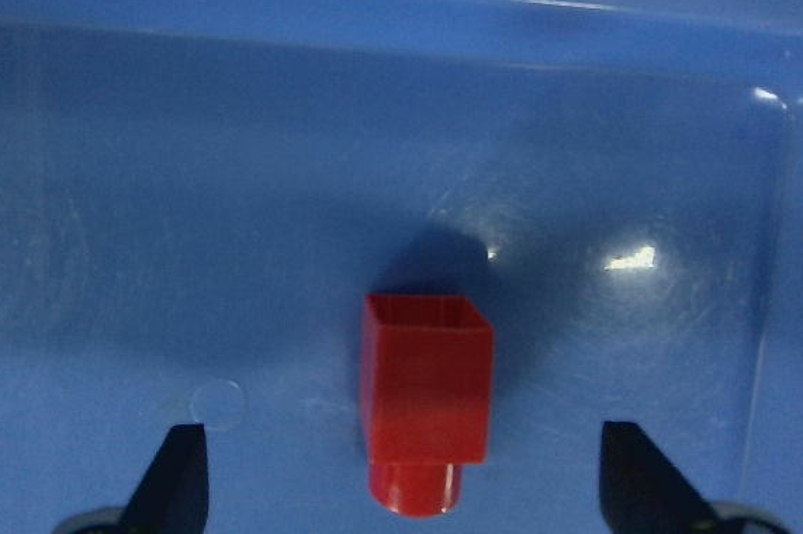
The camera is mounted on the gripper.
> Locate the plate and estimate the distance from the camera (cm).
No plate in view, so I can't say.
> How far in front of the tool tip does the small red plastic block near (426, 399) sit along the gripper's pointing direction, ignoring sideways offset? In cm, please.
1.0cm
